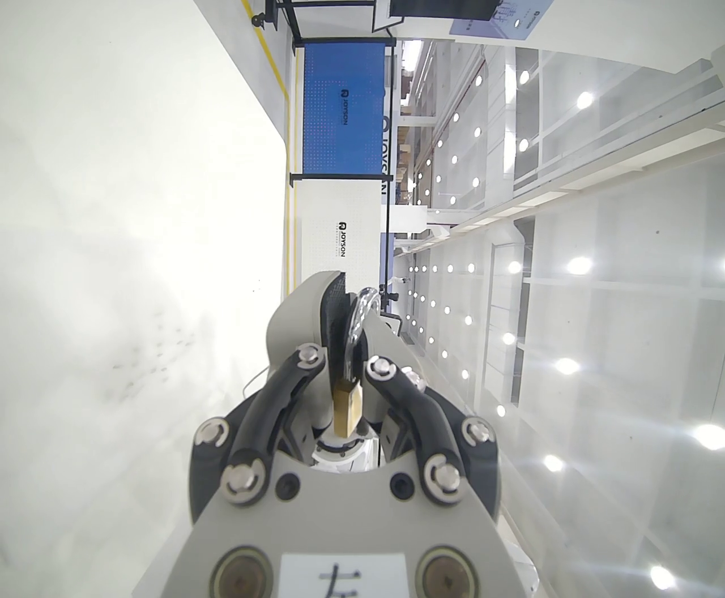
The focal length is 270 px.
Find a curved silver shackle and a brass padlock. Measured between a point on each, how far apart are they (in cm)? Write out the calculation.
Curved silver shackle: at (369, 298), depth ~ 14.8 cm
Brass padlock: at (346, 395), depth ~ 13.8 cm
Difference across the image ~ 5.1 cm
Depth difference = 14.8 - 13.8 = 1.0 cm
Distance = sqrt(difference across the image**2 + depth difference**2) = sqrt(5.1**2 + 1.0**2) = 5.2 cm
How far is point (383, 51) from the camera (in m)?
2.323
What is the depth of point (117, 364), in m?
0.223
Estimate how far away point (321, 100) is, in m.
2.504
